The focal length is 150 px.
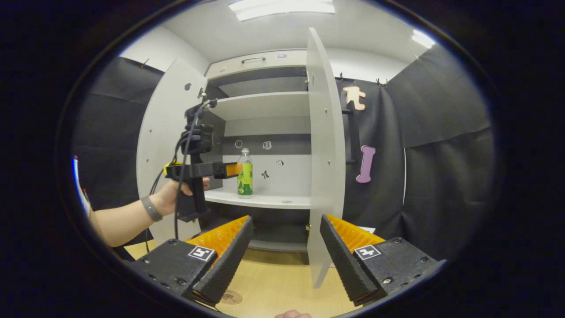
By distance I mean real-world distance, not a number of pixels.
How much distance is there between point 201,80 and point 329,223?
706 mm

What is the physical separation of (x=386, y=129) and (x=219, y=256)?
1.191 metres

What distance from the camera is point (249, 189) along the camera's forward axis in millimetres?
528

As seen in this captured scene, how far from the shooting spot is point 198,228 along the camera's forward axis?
1.540 feet

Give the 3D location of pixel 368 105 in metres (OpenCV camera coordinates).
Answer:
(0.680, -0.510, 0.888)

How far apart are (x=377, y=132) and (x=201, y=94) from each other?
1.119 meters

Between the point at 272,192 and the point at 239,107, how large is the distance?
0.488 metres

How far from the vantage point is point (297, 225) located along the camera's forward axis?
2.289 feet

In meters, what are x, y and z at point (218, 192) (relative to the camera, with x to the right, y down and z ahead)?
(-0.305, 0.160, 0.607)

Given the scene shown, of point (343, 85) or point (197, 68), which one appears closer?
point (197, 68)

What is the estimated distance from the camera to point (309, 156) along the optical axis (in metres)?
0.699

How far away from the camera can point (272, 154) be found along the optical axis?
72.3 cm

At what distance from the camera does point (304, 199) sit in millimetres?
521

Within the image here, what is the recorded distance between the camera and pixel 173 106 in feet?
1.103

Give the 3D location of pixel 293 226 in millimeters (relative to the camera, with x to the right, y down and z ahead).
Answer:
(54, 388, 681)

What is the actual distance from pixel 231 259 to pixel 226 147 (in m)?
0.760

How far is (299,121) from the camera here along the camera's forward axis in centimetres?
71.1

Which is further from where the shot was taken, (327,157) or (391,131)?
(391,131)

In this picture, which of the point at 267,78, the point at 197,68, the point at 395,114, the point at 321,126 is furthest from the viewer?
the point at 395,114

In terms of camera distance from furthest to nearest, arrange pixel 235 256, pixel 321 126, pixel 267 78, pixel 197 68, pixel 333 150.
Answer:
pixel 267 78 → pixel 197 68 → pixel 321 126 → pixel 333 150 → pixel 235 256

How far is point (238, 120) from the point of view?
2.472ft

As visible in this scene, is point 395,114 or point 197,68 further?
point 395,114

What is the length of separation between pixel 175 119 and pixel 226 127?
40.2 centimetres
